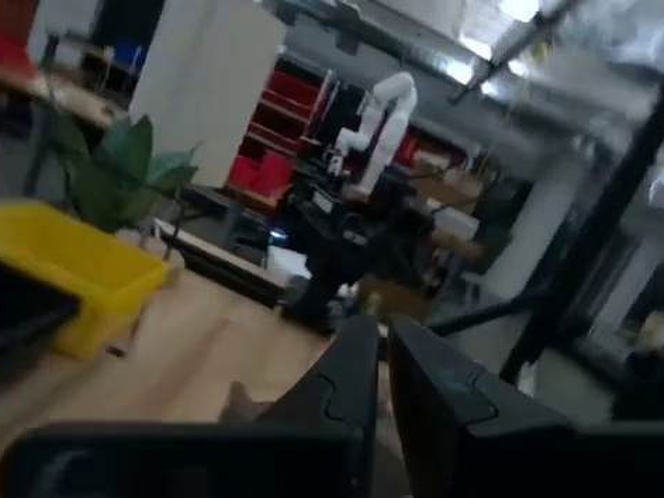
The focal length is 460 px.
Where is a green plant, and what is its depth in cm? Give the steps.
Position in the image: (118, 177)
Edges: (63, 169), (189, 179)
Size in the image = √((189 - 63)² + (179 - 169)²) = 126 px
Actual size ≈ 12.7 cm
Depth = focal length × actual size / size in the image = 460 × 12.7 / 126 = 46.4 cm
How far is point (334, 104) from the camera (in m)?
4.423
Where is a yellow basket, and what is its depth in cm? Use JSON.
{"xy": [21, 232], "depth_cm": 42.6}
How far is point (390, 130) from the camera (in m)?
2.475
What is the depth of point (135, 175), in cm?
47.1
